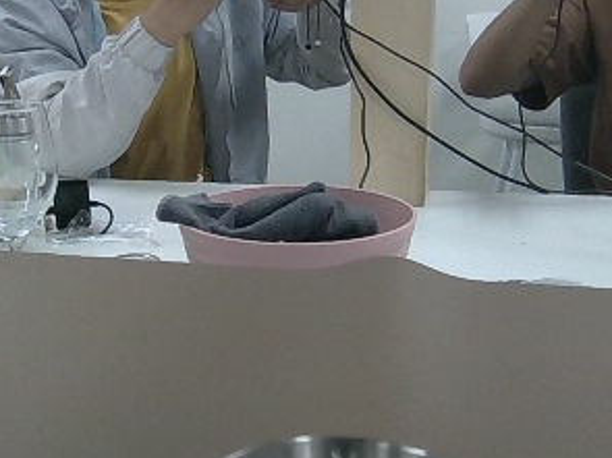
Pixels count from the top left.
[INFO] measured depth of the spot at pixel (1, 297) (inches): 22.7
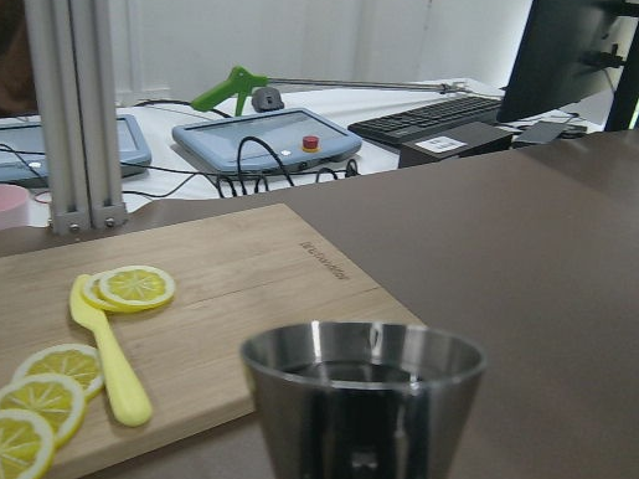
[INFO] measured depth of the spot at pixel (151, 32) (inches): 94.4
